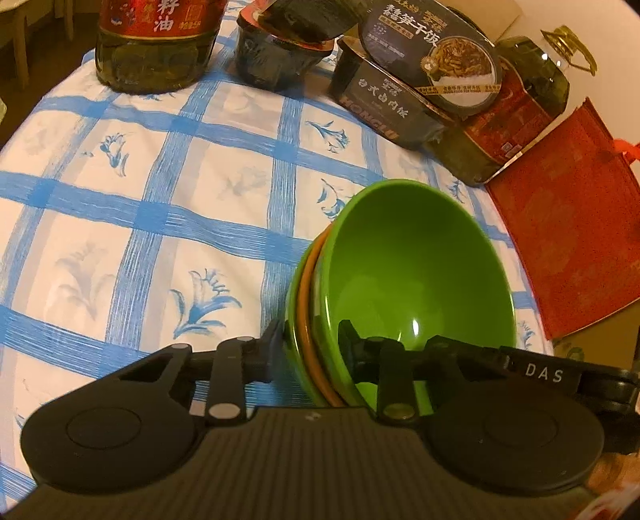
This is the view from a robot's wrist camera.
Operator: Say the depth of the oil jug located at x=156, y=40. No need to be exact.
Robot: About 21 cm from the camera.
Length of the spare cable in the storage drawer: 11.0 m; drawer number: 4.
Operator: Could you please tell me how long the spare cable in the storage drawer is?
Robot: The spare cable in the storage drawer is 11.0 m long.
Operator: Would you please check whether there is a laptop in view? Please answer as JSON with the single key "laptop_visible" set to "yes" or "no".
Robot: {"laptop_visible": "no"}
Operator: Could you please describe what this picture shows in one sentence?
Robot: A black gripper reaches toward a nested stack of green and orange bowls on a patterned cloth, with bottles, dark packaged tubs and a red bag nearby.
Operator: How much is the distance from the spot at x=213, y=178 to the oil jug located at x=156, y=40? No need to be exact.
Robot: That's roughly 17 cm.
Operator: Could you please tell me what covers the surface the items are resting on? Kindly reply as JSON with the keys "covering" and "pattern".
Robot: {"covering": "tablecloth", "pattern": "blue and white checks with blue floral motifs"}
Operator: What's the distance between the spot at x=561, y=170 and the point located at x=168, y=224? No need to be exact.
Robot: Approximately 56 cm.
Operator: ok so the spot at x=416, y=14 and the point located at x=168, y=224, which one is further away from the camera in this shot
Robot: That's the spot at x=416, y=14.
